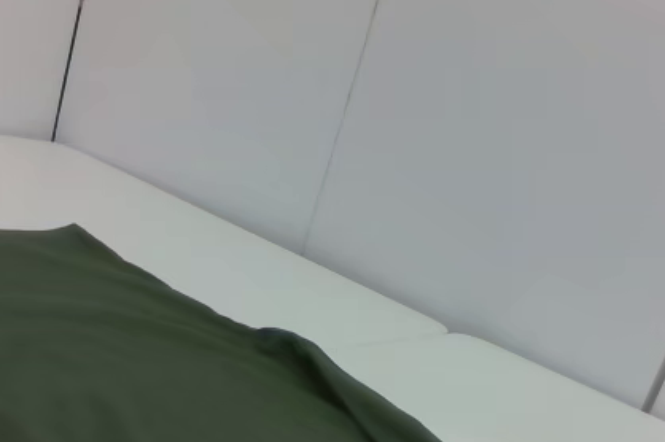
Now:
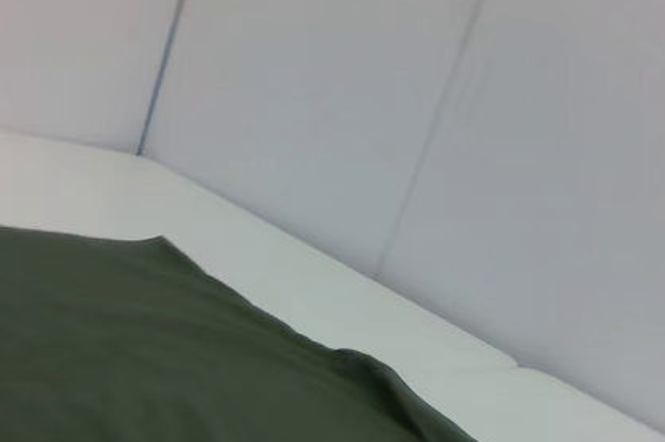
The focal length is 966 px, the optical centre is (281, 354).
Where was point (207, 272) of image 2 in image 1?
[123, 258]
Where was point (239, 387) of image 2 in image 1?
[157, 374]
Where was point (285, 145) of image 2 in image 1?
[200, 123]
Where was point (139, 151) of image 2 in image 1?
[52, 137]
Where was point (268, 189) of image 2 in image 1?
[186, 169]
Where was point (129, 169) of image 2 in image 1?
[40, 156]
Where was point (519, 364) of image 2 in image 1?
[449, 330]
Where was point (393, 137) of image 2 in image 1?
[309, 108]
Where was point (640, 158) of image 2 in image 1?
[554, 114]
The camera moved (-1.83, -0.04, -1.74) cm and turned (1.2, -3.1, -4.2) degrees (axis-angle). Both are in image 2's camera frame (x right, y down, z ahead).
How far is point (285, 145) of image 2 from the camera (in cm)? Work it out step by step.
Same point in image 1: (200, 123)
Lens distortion: small
With the camera's turn undone = (200, 123) rotated by (-1.2, 3.1, 4.2) degrees = (269, 141)
Shift in x = 269 - 285 = -16 px
Pixels from centre = 269 - 281 = -12 px
Depth = (focal length · move right - pixels from centre · move ahead) / shift = (966 · (-1.83) - (-12) · (-1.74)) / (-16) = (-1767.78 - 20.88) / (-16) = -1788.66 / (-16) = 111.8 cm
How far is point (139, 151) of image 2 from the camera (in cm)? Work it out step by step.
Same point in image 1: (52, 137)
Lens distortion: small
With the camera's turn undone = (52, 137) rotated by (-1.2, 3.1, 4.2) degrees = (123, 146)
Shift in x = 123 - 139 = -16 px
Pixels from centre = 123 - 281 = -158 px
Depth = (focal length · move right - pixels from centre · move ahead) / shift = (966 · (-1.83) - (-158) · (-1.74)) / (-16) = (-1767.78 - 274.92) / (-16) = -2042.7 / (-16) = 127.7 cm
